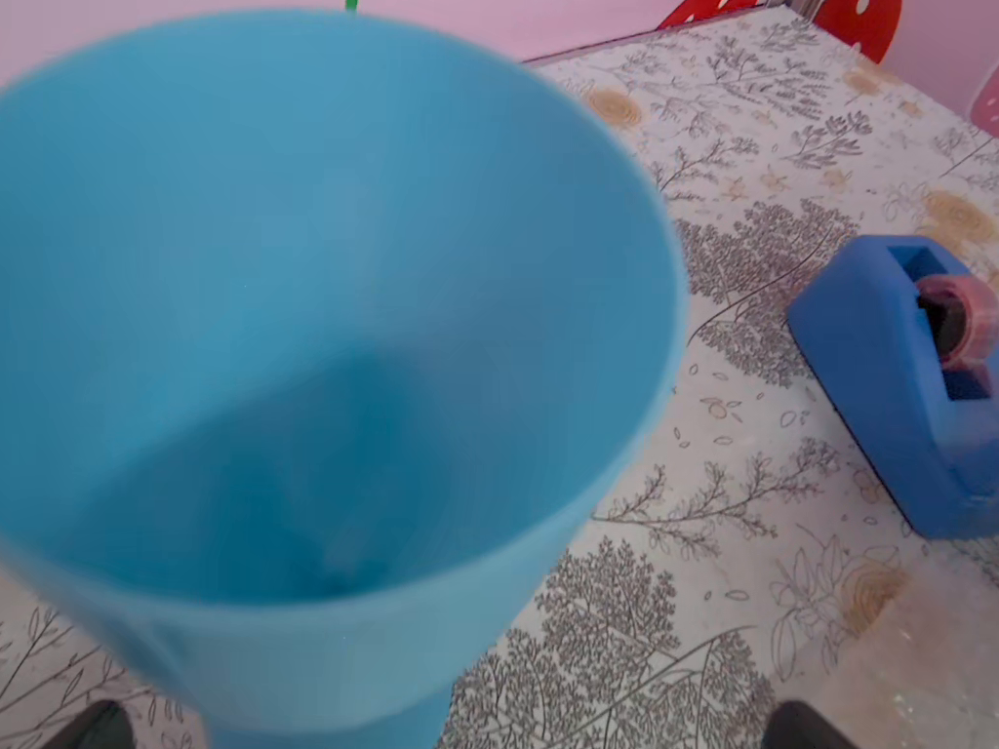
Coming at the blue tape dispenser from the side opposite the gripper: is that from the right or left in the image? Right.
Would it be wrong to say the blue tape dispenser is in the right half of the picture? No.
